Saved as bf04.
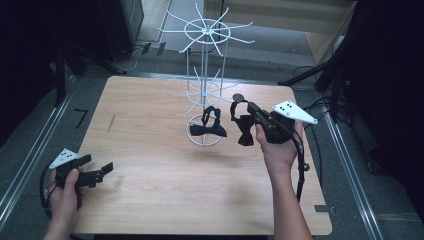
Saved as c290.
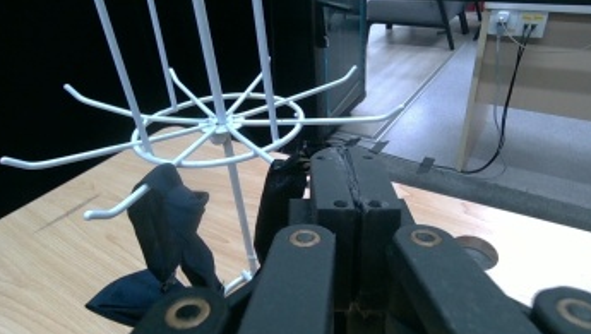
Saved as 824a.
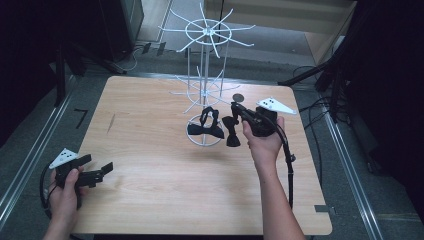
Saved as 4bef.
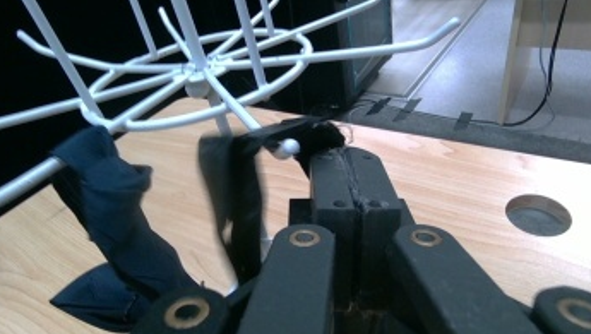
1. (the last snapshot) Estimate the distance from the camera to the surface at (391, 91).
The surface at (391, 91) sits about 1.86 meters away.
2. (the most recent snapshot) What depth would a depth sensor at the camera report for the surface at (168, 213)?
Its depth is about 0.41 meters.
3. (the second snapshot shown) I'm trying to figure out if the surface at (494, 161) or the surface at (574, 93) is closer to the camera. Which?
That's the surface at (574, 93).
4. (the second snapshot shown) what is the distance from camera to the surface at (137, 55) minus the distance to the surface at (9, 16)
by 0.35 meters
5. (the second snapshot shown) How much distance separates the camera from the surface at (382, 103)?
Roughly 2.26 meters from the viewpoint.
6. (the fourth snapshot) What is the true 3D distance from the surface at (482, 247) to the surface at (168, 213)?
approx 0.31 meters
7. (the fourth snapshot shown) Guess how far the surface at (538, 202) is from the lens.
Close to 0.32 meters.
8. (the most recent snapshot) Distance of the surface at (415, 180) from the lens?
It's 0.37 meters away.
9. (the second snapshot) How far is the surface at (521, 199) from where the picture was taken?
1.42 meters from the camera.
